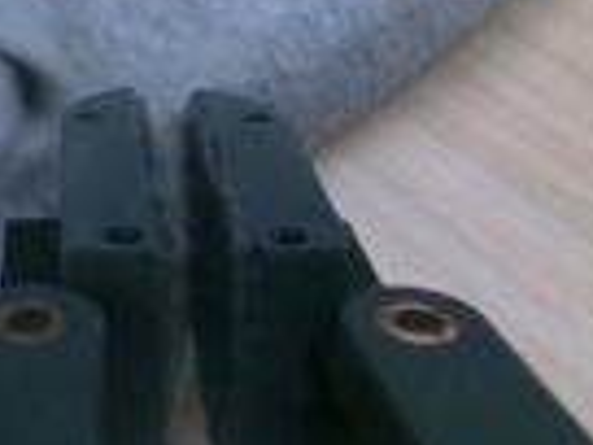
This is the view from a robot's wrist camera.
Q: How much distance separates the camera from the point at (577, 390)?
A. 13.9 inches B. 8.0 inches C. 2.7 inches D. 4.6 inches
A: D.
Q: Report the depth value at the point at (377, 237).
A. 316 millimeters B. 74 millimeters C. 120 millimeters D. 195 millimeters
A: C.
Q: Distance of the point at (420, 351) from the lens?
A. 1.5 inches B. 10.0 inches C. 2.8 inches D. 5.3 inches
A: C.
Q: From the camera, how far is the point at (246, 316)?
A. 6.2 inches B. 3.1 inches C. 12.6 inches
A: B.
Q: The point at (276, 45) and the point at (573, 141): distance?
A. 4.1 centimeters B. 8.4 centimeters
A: A.
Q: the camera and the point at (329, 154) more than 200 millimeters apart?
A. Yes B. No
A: B.
